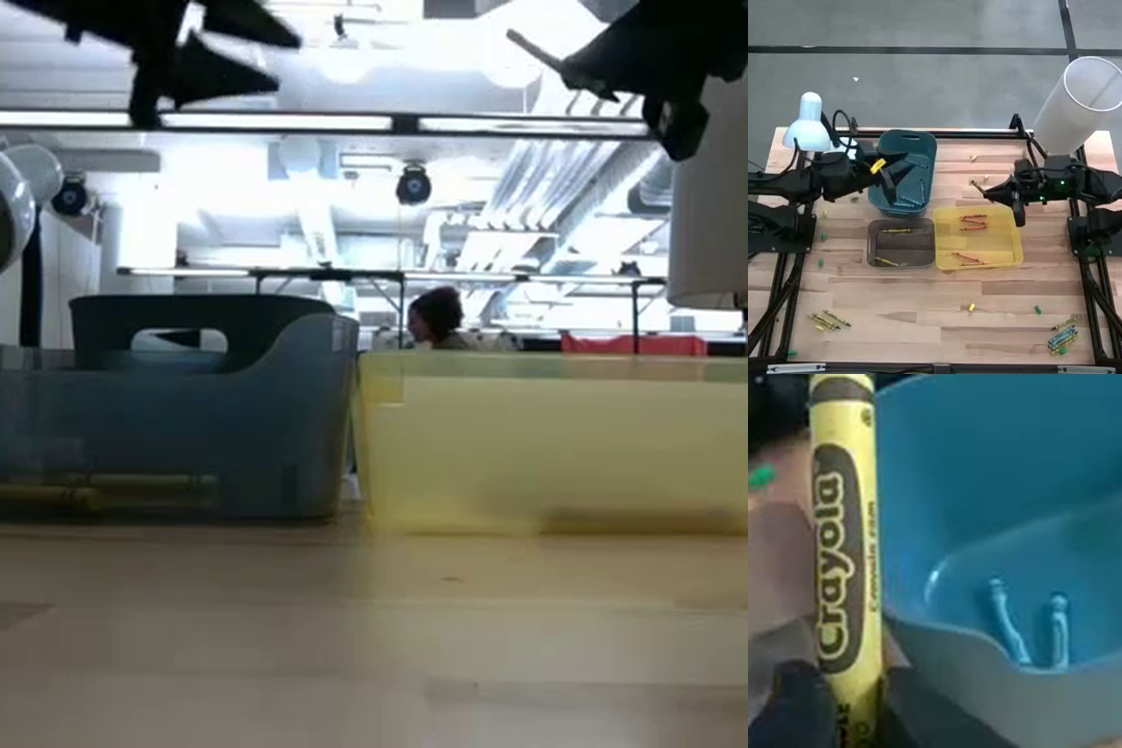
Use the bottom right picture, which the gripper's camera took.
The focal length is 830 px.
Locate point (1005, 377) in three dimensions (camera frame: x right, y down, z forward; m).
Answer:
(0.035, -0.098, 0.457)

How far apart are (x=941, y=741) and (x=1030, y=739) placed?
30.7 cm

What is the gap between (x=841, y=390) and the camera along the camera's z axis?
10.6 cm

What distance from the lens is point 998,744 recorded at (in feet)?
0.271

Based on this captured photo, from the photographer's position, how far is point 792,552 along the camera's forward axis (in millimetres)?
485

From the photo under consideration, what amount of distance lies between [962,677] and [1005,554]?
0.166 metres

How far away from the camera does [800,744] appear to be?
7.8 cm

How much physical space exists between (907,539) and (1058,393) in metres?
0.114

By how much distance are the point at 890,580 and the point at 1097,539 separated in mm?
123

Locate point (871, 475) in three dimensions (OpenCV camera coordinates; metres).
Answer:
(-0.008, -0.011, 0.107)

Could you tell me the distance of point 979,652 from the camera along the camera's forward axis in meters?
0.325

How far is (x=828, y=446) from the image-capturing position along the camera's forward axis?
10.5cm

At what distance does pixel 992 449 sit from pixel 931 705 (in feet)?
1.301

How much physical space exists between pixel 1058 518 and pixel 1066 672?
18.3 cm

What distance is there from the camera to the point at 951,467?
0.479 meters

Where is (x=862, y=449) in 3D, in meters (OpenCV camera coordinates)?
(-0.010, -0.014, 0.106)

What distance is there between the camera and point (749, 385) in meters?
0.639

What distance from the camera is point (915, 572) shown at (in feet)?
1.596
